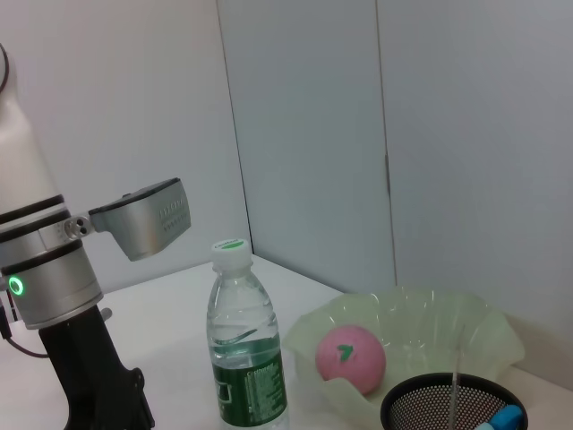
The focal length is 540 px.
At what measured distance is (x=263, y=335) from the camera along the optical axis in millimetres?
435

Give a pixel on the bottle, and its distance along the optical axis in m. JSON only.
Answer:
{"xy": [242, 350], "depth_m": 0.432}

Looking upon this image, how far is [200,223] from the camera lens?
0.938 meters

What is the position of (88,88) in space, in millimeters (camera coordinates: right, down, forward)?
(-301, -188, 804)

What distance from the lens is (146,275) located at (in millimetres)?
906

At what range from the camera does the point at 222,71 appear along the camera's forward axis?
91.0cm

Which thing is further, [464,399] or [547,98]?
[547,98]

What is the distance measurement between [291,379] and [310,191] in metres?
0.298

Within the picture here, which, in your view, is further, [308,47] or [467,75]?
[308,47]

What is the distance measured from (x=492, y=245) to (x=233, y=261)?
0.844 feet

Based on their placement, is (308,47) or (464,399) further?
(308,47)

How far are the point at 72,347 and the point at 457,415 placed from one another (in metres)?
0.256

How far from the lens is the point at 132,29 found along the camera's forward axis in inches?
32.45

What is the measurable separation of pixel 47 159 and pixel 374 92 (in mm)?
489

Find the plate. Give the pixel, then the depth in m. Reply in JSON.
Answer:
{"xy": [447, 313], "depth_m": 0.574}

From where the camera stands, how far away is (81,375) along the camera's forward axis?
368 millimetres

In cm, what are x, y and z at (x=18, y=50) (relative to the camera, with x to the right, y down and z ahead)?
(-37.5, -22.6, 74.8)

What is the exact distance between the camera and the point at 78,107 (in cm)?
80.2

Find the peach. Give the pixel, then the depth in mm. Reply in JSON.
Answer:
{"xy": [349, 356], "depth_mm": 499}

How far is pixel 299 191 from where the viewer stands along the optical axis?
2.636 ft
